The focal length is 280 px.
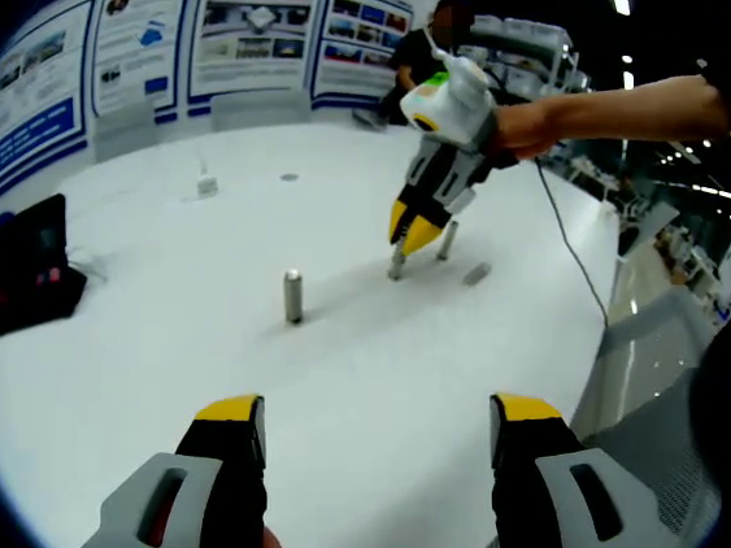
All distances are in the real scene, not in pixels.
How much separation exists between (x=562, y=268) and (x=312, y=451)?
50.4cm

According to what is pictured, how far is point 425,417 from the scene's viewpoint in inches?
7.78

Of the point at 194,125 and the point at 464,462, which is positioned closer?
the point at 464,462

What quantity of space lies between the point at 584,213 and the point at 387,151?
803 mm

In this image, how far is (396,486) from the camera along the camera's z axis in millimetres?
152

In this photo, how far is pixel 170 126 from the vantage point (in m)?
1.399

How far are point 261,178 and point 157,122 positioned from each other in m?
1.743

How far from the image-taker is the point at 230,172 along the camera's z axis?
51.5cm

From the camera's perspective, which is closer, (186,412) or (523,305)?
(186,412)

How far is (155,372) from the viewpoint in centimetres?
17.9

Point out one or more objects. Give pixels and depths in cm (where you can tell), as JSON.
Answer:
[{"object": "tablet", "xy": [29, 269]}, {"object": "held pin", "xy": [399, 264], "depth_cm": 31.1}, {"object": "table", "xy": [343, 199], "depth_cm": 47.4}, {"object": "loose spring", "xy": [475, 274], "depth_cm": 34.7}]

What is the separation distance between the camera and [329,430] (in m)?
0.180

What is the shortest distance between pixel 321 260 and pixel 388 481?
0.251 metres

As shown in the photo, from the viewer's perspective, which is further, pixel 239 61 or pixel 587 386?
pixel 239 61

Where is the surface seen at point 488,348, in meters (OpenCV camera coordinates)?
(0.129, 0.079, 0.261)

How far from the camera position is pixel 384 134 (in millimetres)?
1028

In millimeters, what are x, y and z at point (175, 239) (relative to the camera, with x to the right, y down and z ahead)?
(-265, -47, 318)

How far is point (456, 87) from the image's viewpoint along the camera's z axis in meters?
0.174
